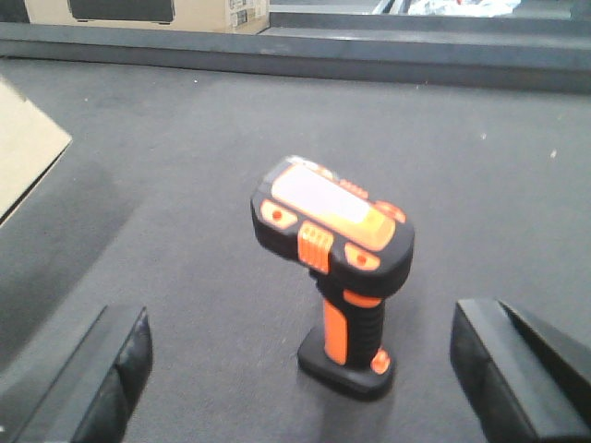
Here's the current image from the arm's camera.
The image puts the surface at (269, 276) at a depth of 48.1 cm.
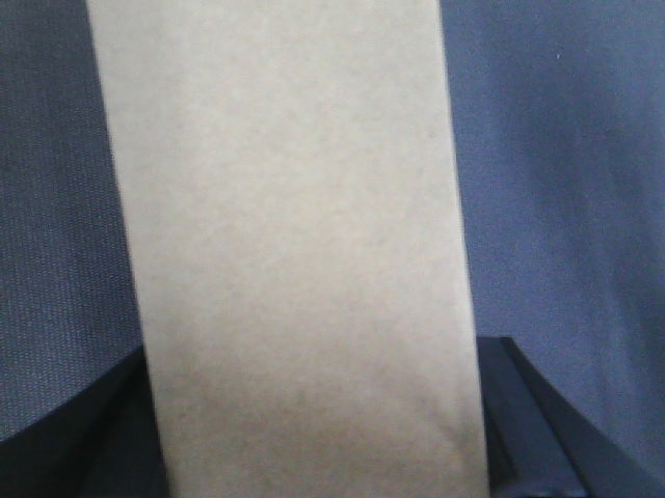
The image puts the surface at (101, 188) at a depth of 27.9 cm.
